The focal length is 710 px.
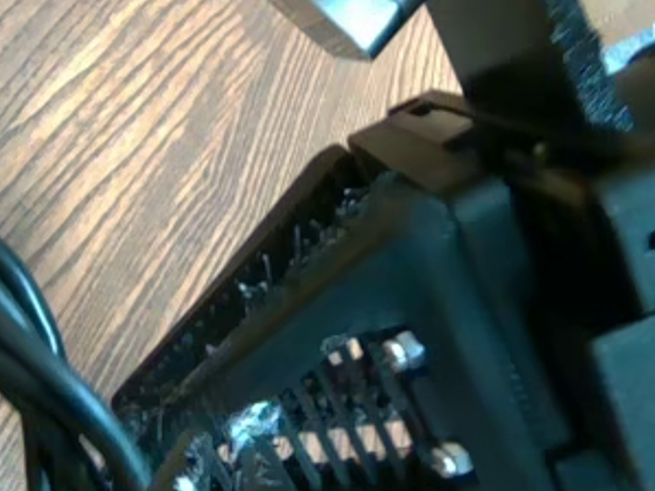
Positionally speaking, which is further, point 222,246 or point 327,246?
point 222,246

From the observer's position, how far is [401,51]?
1.746 feet

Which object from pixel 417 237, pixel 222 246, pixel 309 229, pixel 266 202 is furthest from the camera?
pixel 266 202

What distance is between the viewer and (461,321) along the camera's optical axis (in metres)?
0.111

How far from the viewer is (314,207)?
0.502ft

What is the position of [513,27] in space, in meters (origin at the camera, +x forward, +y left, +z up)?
(0.118, -0.029, 0.035)

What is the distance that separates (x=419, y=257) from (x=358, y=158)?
49mm

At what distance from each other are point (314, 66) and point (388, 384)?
324mm

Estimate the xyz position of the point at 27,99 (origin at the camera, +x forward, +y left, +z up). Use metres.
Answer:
(0.244, 0.108, 0.053)

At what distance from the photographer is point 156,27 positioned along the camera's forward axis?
0.318 metres

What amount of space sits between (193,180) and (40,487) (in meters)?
0.195

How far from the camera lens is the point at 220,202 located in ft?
1.015

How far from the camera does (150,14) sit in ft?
1.041

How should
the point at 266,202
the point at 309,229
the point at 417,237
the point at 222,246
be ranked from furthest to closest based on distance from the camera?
the point at 266,202, the point at 222,246, the point at 309,229, the point at 417,237

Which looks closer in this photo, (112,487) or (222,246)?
(112,487)

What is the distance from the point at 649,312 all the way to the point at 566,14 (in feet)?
0.146

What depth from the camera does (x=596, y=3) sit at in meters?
0.874

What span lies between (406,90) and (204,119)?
0.745ft

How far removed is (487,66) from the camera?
0.429 ft

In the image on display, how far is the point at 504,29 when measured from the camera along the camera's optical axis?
0.120 m

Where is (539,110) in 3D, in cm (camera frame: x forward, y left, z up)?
(12.4, -3.5, 2.3)
